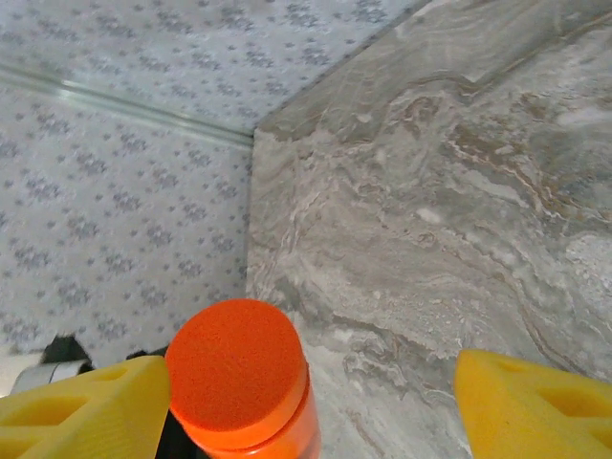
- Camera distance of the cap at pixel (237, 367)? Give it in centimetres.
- 13 cm.
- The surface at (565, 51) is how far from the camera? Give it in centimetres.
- Its depth is about 31 cm.
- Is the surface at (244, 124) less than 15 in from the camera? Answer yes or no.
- no
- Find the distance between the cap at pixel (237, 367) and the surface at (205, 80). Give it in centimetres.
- I'd say 61 cm.
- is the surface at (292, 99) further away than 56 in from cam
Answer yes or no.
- no
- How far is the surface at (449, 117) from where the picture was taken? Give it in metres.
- Maybe 0.39 m.
